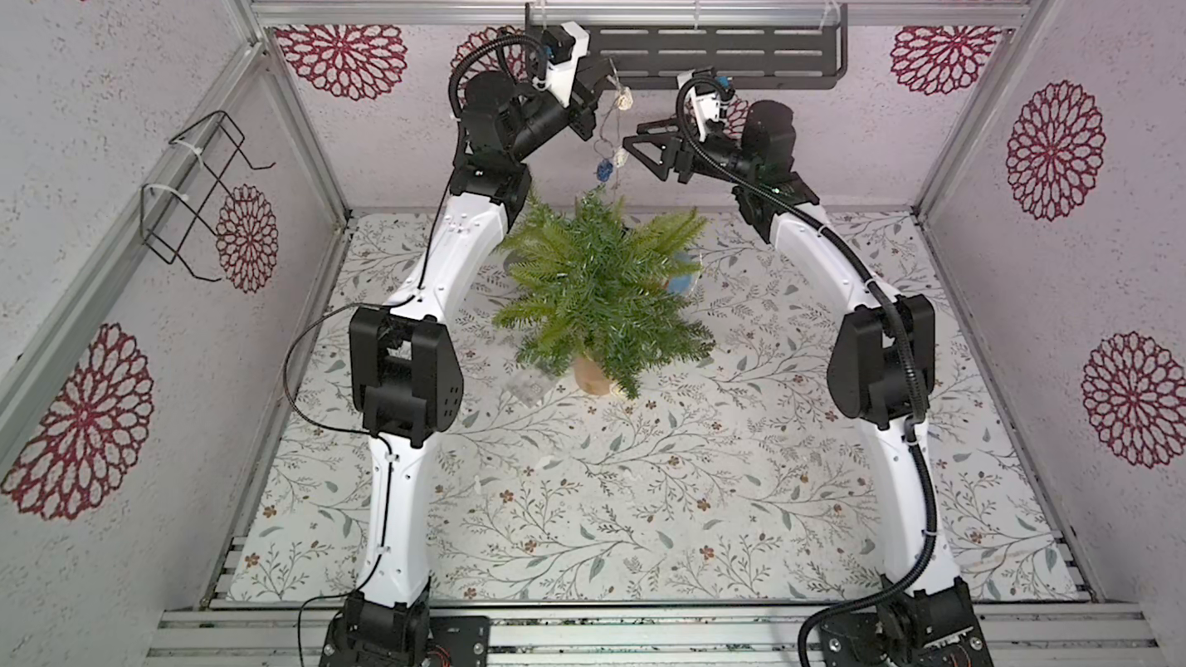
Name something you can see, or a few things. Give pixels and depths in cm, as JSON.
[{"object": "small green christmas tree", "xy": [597, 297], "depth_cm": 75.1}, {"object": "aluminium base rail", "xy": [196, 647], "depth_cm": 76.8}]
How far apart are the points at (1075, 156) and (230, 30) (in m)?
1.263
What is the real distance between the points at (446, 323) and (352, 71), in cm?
65.2
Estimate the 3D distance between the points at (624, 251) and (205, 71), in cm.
65.1
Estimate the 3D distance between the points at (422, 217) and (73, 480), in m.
0.700
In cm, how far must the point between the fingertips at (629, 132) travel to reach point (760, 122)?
19.8
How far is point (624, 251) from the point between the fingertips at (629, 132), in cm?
21.4
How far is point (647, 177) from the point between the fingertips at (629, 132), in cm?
36.1
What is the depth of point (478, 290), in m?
1.116
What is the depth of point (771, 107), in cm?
77.4
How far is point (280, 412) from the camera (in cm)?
100.2
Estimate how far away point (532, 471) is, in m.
0.902
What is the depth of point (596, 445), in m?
0.931
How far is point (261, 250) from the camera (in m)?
1.013
